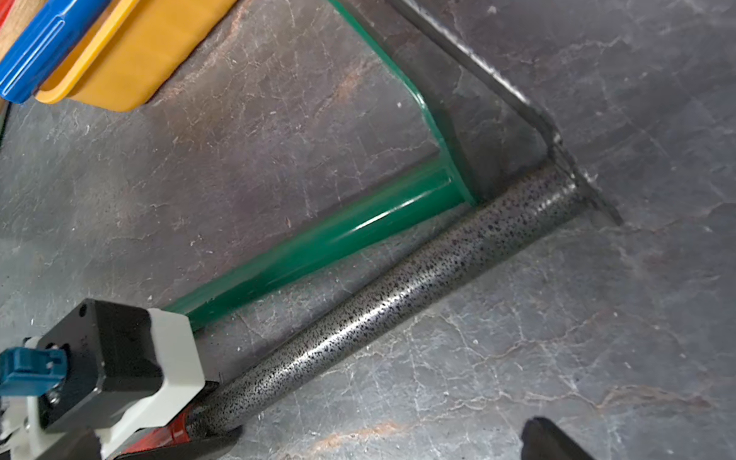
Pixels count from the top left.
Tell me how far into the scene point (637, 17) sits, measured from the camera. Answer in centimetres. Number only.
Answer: 18.0
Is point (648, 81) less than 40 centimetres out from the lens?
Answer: Yes.
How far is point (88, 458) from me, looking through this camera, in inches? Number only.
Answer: 3.3
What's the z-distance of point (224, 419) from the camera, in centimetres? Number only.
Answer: 22.6
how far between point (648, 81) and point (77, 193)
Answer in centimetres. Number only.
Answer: 42.8
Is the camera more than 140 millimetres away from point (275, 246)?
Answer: Yes.
